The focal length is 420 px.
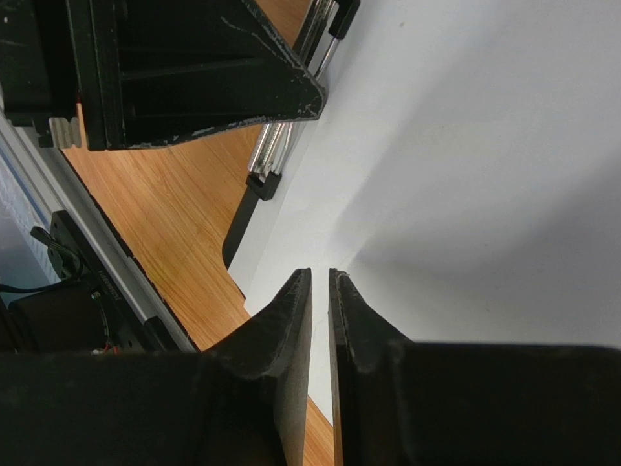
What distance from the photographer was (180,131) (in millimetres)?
137

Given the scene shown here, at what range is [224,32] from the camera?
0.428ft

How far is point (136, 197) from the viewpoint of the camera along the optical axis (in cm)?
31.0

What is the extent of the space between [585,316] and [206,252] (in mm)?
207

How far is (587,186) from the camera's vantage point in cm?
12.7

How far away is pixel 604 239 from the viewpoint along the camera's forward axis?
12.7 cm

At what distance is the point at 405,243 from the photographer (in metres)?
0.173

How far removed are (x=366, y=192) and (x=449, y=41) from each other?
0.066 metres

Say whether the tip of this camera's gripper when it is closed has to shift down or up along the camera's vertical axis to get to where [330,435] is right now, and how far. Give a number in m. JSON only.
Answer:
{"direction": "down", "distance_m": 0.098}

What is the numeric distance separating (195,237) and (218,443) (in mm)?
244

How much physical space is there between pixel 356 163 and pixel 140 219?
0.200 metres

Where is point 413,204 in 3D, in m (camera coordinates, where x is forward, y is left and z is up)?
(0.166, -0.041, 0.012)

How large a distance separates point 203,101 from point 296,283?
0.227ft

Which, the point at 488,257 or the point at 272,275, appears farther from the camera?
the point at 272,275

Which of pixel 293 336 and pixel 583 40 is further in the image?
pixel 583 40

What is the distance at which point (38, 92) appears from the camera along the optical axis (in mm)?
105

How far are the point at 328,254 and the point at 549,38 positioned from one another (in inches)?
4.78

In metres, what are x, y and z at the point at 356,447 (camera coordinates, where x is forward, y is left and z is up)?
(0.061, -0.007, -0.032)

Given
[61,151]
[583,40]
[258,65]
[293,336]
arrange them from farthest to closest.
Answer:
[61,151], [258,65], [583,40], [293,336]

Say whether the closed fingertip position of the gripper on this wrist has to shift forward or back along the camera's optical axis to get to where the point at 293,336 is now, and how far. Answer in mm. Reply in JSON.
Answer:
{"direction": "back", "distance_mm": 62}

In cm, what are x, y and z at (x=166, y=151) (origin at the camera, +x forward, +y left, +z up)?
(27.1, 9.3, 5.3)

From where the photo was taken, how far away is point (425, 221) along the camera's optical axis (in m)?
0.165

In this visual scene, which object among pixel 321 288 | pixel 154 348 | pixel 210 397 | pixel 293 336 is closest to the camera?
pixel 210 397

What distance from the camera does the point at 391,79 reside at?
160mm

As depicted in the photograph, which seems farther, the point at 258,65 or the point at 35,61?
the point at 258,65

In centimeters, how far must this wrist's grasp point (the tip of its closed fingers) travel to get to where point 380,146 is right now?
6.1

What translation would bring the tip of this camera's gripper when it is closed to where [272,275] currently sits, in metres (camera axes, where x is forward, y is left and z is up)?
(0.080, 0.024, -0.007)
